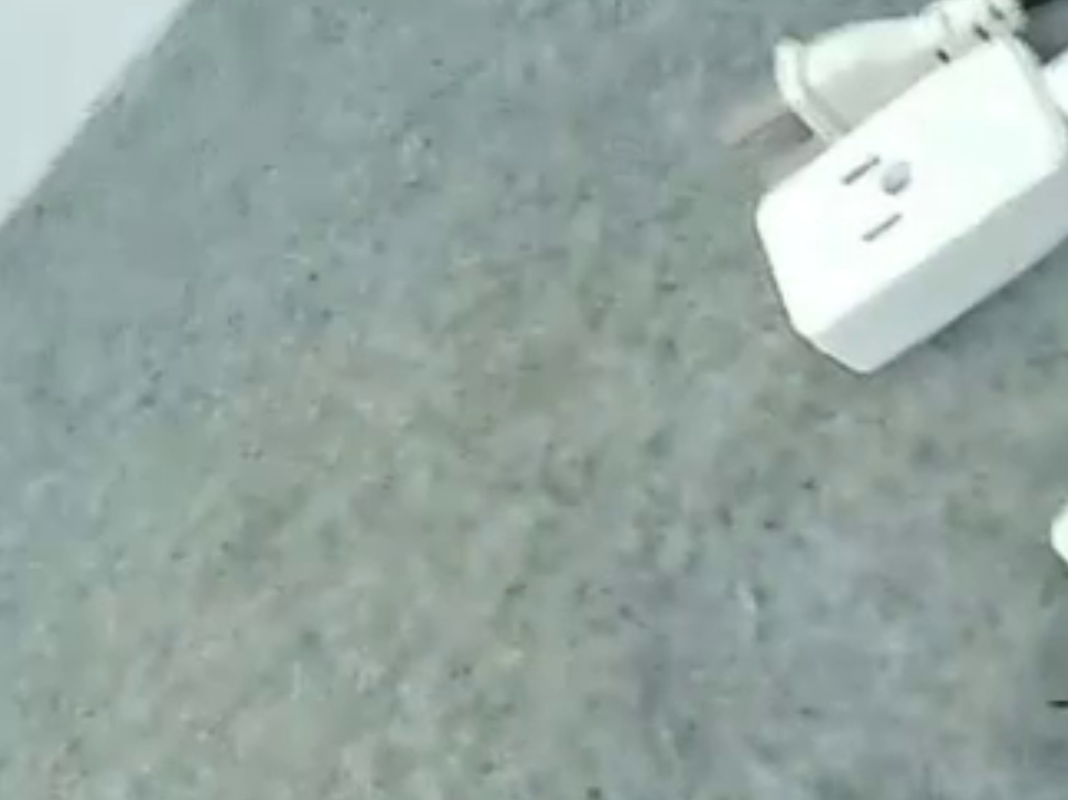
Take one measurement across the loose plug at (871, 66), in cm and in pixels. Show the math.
True size: about 1.5 cm
Opposite edges: (846, 23), (891, 100)
Apparent size = sqrt((891 - 846)^2 + (100 - 23)^2) = 89 px
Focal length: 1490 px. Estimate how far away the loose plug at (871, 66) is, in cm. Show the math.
Depth = focal length * true size / apparent size = 1490 * 1.5 / 89 = 25.1 cm
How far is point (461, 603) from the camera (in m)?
0.280
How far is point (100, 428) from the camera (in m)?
0.375
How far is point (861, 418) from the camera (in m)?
0.237
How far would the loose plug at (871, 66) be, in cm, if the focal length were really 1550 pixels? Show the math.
Depth = focal length * true size / apparent size = 1550 * 1.5 / 89 = 26.1 cm
